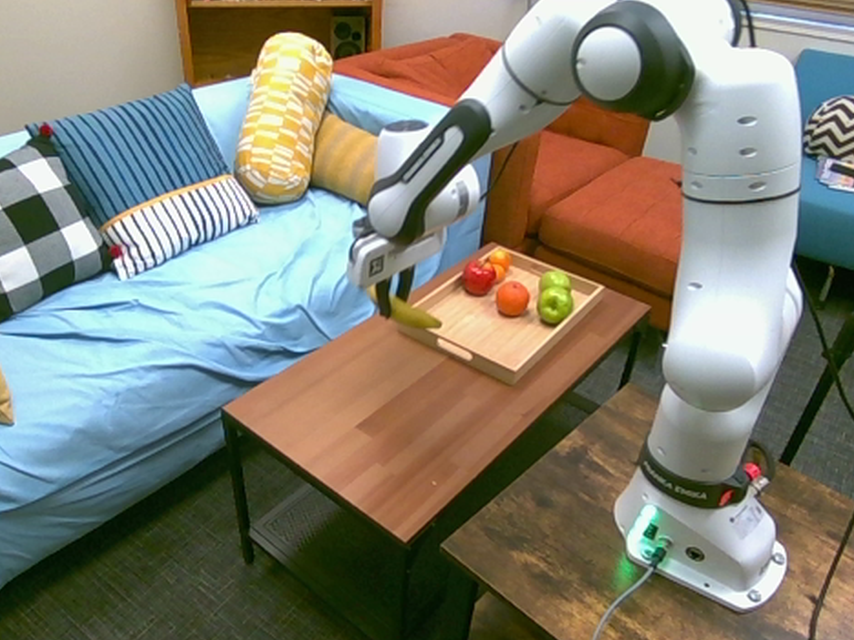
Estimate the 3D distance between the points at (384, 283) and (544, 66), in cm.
49.4
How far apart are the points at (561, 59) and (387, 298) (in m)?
0.540
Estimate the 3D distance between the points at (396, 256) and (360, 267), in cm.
8.0
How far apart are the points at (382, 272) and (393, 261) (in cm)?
2.7
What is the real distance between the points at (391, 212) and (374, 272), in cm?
19.6
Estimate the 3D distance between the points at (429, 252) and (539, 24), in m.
0.505
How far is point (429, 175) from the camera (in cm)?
94.7
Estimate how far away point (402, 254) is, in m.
1.209
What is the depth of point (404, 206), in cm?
98.8
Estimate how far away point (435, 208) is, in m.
1.010
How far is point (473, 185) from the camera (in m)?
1.059
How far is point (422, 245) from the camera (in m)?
1.236
